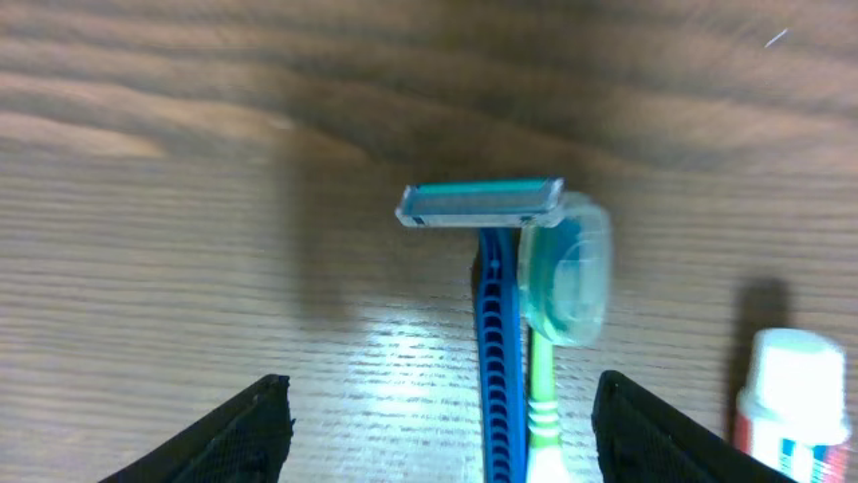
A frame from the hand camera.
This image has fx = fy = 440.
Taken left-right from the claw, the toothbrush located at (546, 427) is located 36 mm to the right.
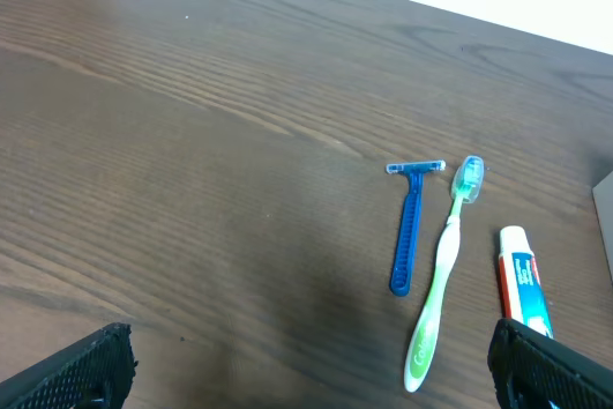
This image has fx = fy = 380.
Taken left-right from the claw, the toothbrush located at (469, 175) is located 127 mm to the right.
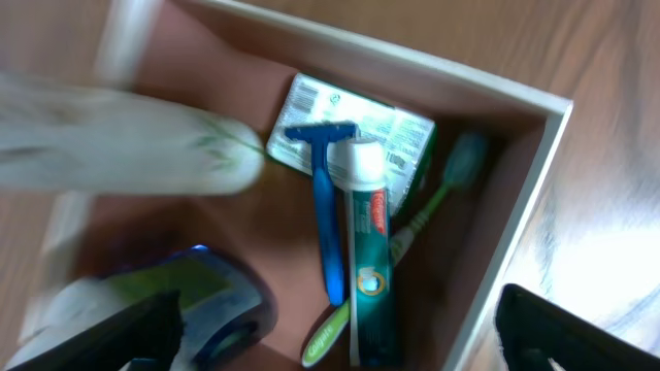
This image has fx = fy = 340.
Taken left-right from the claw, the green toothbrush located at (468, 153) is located 80 mm to the right.
